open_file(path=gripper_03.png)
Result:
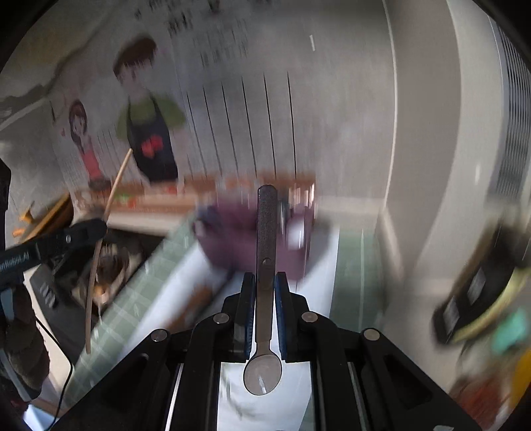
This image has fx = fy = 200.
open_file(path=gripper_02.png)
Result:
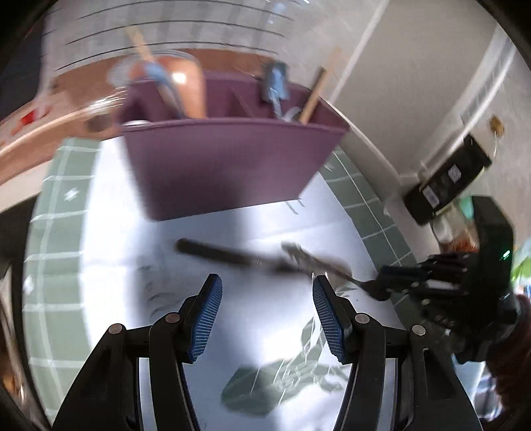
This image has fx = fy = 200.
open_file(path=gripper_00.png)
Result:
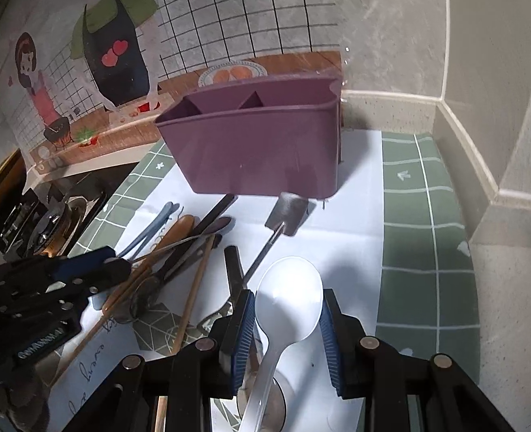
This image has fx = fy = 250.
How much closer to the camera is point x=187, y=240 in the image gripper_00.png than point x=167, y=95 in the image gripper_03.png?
0.087 metres
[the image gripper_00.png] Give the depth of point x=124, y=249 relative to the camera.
Around 0.264 metres
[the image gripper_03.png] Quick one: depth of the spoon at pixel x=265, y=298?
Around 0.106 metres
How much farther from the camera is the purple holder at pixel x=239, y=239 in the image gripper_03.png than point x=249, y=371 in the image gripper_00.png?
0.135 metres
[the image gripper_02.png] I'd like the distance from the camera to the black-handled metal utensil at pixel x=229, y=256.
Around 0.175 metres
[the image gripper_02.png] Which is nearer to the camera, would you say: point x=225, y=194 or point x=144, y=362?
Point x=144, y=362
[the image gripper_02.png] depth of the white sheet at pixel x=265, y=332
Around 0.149 metres
